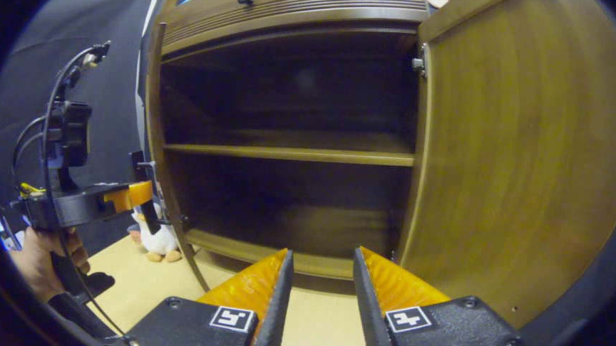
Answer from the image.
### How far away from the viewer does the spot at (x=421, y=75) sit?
around 25.9 cm

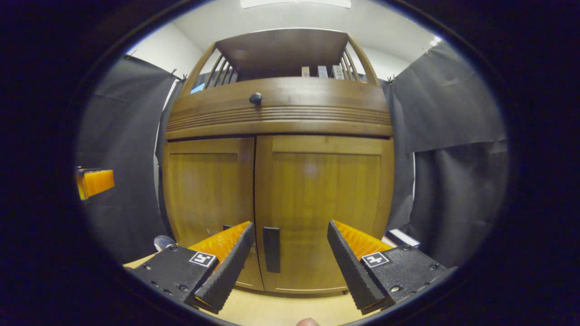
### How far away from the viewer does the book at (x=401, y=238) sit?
around 31.7 cm

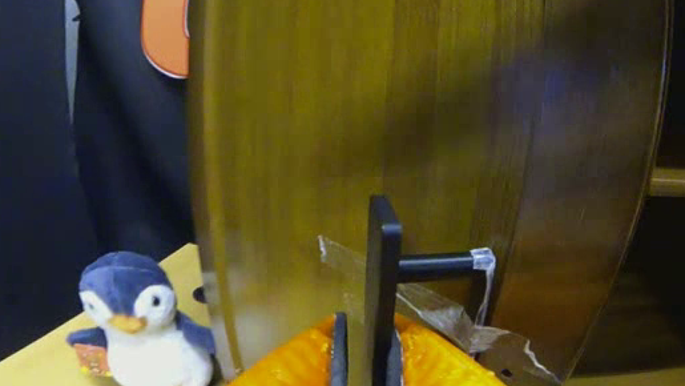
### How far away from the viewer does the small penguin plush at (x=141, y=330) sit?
around 36.0 cm

